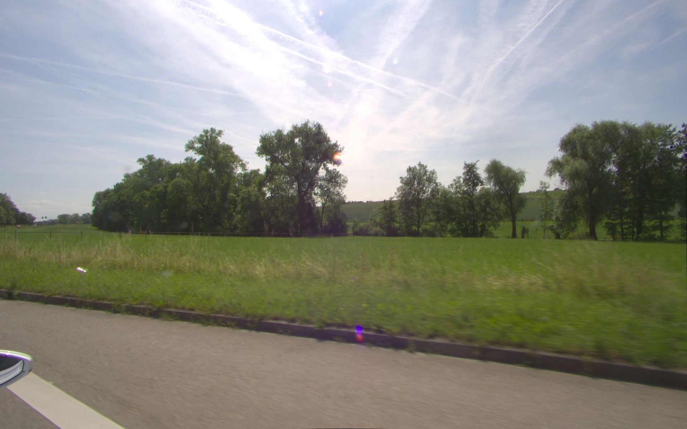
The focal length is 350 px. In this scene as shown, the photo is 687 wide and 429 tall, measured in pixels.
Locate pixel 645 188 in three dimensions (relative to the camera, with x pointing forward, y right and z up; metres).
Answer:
(53.17, 45.63, 4.71)

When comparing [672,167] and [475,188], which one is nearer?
[672,167]

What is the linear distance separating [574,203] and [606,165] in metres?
7.80

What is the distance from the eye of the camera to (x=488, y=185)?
70225 millimetres

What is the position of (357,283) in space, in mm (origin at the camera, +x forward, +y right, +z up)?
(6931, 270, -1186)

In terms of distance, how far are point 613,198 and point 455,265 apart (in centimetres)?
5229

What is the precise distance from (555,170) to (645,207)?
46.7ft

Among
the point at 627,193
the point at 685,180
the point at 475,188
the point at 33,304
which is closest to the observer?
the point at 33,304

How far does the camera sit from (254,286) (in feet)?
22.2

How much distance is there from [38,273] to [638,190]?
70.2 m

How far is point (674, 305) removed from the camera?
509cm

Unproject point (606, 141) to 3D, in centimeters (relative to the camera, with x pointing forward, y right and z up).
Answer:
(5440, 4066, 1183)

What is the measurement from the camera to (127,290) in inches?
260

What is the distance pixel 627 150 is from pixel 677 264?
4770cm

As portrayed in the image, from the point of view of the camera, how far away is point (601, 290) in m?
5.34

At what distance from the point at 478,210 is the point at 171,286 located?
7551 centimetres

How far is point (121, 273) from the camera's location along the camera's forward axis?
811cm

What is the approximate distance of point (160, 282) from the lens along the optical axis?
7106mm

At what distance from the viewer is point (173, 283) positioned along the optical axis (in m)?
6.79

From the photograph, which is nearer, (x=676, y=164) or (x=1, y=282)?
(x=1, y=282)

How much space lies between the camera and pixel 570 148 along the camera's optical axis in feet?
205

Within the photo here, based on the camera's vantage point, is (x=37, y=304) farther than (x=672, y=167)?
No

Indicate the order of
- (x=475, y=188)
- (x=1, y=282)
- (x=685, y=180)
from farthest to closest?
1. (x=475, y=188)
2. (x=685, y=180)
3. (x=1, y=282)
